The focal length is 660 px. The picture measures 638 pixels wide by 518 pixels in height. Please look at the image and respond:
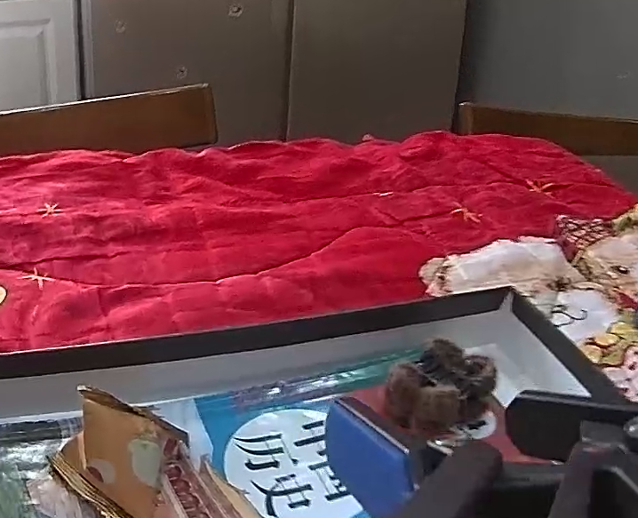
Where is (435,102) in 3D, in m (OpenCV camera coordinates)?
(0.310, -0.392, 1.651)

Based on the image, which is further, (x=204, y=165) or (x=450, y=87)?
(x=450, y=87)

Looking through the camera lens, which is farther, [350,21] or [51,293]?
[350,21]

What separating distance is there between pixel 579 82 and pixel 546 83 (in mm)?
110

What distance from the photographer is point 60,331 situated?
0.366 metres

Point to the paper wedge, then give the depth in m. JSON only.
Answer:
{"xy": [122, 458], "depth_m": 0.252}

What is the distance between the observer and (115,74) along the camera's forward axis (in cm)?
133.5

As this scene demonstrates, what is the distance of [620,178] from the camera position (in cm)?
75.2

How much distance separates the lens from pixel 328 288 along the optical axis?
1.439 feet

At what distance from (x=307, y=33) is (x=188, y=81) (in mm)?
295

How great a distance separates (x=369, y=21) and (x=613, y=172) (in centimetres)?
88.6

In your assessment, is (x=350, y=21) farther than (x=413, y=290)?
Yes

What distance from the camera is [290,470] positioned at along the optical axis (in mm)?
296

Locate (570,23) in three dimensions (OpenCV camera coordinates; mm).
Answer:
(582, -504, 1338)

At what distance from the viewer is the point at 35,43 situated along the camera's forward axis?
5.089ft

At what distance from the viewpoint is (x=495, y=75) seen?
5.247ft

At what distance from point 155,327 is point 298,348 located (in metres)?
0.094

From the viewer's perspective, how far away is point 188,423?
0.309 metres
